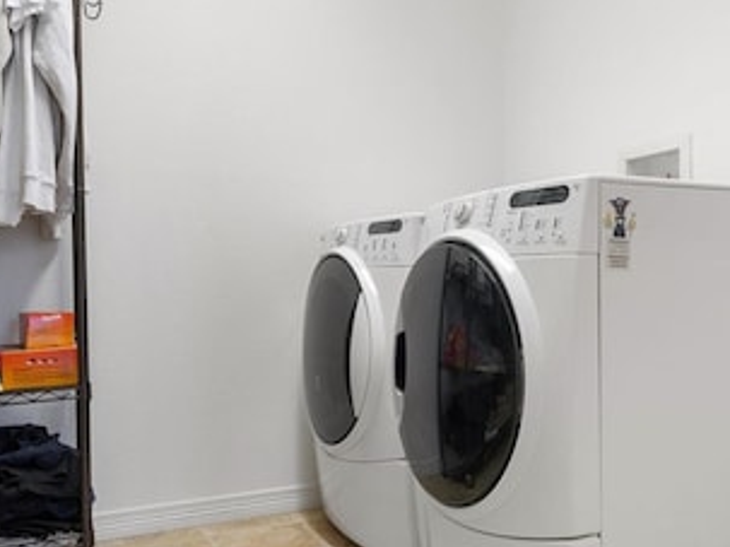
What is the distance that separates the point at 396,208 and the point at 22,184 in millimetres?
1312

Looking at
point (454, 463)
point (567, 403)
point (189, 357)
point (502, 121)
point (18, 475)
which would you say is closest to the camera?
point (567, 403)

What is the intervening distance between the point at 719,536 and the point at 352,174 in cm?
173

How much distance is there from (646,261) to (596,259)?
0.12 metres

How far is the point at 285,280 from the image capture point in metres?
2.54

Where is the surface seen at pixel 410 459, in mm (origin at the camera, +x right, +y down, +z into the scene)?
(111, 435, 1680)

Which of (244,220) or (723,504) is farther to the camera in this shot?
(244,220)

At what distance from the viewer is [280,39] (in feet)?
8.43

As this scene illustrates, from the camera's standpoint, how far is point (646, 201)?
130cm

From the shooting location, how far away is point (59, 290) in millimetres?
2239

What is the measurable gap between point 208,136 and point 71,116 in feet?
2.14

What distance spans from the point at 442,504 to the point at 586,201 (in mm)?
751

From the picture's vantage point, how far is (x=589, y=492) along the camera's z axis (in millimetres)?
1262

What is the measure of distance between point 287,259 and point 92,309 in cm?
65

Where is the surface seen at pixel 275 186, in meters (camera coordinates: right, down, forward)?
(-0.30, -0.30, 2.54)

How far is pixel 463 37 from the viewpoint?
9.40ft

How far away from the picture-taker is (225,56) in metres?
2.49

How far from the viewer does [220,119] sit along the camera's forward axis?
2.48m

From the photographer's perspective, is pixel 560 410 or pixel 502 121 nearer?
pixel 560 410

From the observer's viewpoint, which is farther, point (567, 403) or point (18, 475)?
point (18, 475)

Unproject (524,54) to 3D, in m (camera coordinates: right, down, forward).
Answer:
(0.62, -0.85, 2.81)

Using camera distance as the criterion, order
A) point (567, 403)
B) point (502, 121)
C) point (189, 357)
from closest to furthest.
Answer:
point (567, 403) → point (189, 357) → point (502, 121)

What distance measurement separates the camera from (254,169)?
251 cm
